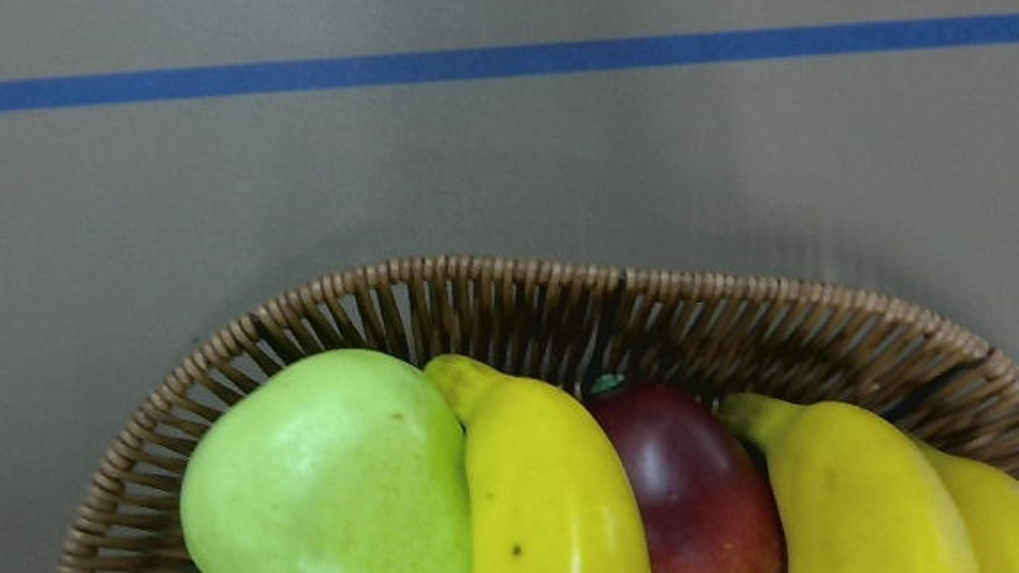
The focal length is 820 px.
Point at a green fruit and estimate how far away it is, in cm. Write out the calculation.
Location: (326, 504)
Edges: (196, 448), (469, 530)
Span in the image = √((469 − 196)² + (530 − 448)²) = 285 px
True span ≈ 7.0 cm
Distance = focal length × true span ÷ span in the image = 820 × 7.0 ÷ 285 = 20.1 cm
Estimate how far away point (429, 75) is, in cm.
27.3
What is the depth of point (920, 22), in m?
0.279
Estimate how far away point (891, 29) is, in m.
0.279
